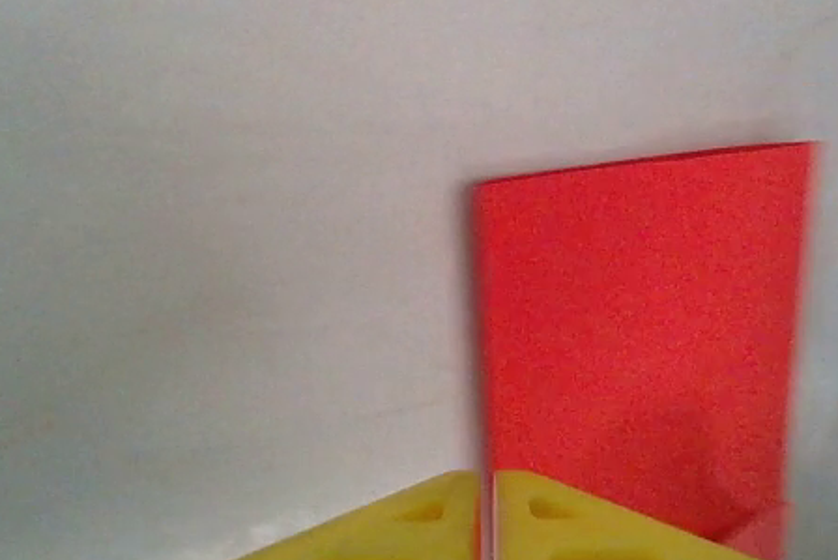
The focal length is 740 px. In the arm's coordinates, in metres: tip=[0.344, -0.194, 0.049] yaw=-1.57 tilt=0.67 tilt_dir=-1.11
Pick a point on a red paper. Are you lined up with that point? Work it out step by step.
Red paper: pixel (636, 281)
Spot straight below the gripper: (354, 410)
Gap right in the image ≈ 0.067 m
Gap up in the image ≈ 0.013 m
Image right, in the arm's axes = (cos(yaw), sin(yaw)) = (cos(-1.57), sin(-1.57)) = (0.001, -1.000)
Image up, in the arm's axes = (-sin(yaw), cos(yaw)) = (1.000, 0.001)
Move = gap right × image right + gap up × image up = 0.067 × (0.001, -1.000) + 0.013 × (1.000, 0.001) = (0.013, -0.067) m
New position = tip + move = (0.344, -0.194) + (0.013, -0.067) = (0.357, -0.261) m
Distance to move = √(0.013² + (-0.067)²) = 0.068 m
Lined up (within 0.02 m)? 0.068 ≥ 0.02, so no
